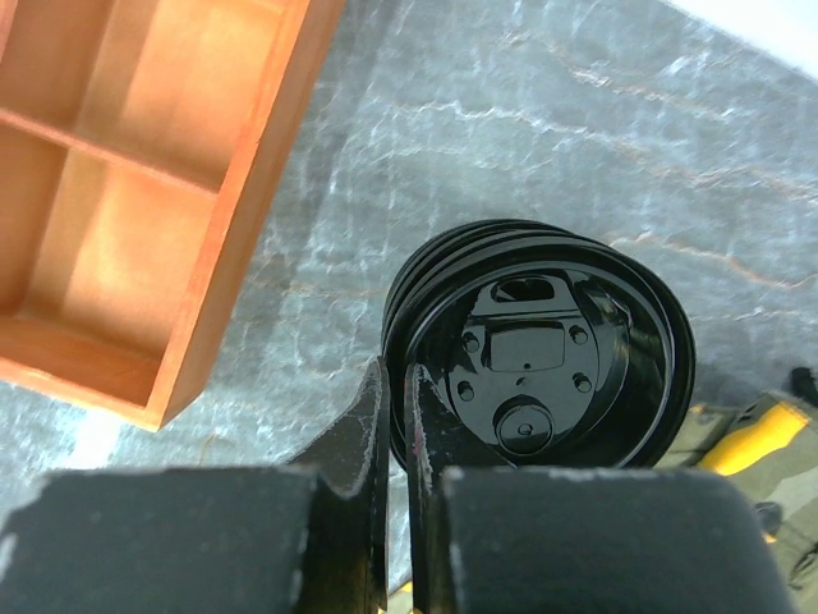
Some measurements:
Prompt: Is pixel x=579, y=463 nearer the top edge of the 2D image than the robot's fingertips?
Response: no

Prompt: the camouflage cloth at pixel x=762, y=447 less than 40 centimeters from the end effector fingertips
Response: yes

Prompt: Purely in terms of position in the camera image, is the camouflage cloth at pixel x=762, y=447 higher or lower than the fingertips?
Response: lower

